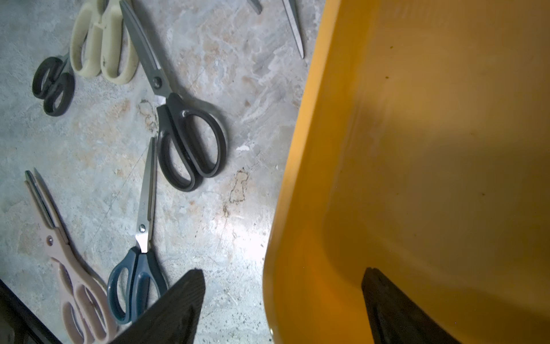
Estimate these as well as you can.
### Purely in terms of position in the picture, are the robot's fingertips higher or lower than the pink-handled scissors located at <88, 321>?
higher

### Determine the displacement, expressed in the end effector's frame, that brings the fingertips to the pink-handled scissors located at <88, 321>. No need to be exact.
0.21 m to the left / 0.14 m down / 0.05 m forward

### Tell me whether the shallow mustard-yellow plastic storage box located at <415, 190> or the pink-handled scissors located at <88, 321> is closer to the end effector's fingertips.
the shallow mustard-yellow plastic storage box

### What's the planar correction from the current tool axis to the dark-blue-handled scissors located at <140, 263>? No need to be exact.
0.13 m to the left / 0.06 m down

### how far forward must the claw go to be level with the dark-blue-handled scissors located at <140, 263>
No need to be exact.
about 0.06 m

